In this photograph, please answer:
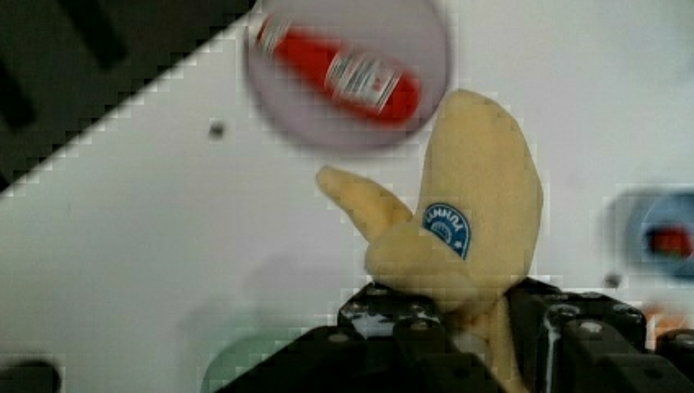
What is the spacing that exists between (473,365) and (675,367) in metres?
0.04

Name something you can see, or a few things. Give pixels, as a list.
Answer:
- banana (482, 203)

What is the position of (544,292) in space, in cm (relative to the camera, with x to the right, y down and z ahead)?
(5.2, 2.8, 13.9)

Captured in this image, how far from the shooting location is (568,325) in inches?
4.65

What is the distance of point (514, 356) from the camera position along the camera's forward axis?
0.15 metres

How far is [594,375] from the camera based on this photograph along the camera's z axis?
101 mm

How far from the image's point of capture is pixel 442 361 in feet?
0.29

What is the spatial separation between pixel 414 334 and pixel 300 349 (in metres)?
0.03

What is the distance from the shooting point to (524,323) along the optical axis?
0.14 metres

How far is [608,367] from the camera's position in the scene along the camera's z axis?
0.309ft

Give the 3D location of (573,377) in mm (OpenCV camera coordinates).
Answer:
(50, 42, 115)

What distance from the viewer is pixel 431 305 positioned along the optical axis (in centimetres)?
12.9

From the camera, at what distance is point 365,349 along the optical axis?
0.368 ft

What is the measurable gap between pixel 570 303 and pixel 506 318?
27 mm
